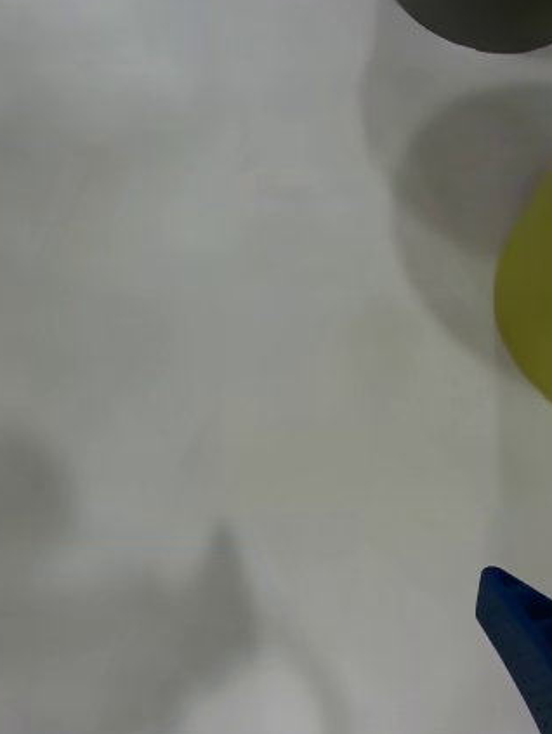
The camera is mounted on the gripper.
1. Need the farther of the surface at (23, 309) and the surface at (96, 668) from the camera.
the surface at (23, 309)
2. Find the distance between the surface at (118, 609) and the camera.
roughly 333 millimeters
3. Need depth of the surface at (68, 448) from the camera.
roughly 358 millimeters
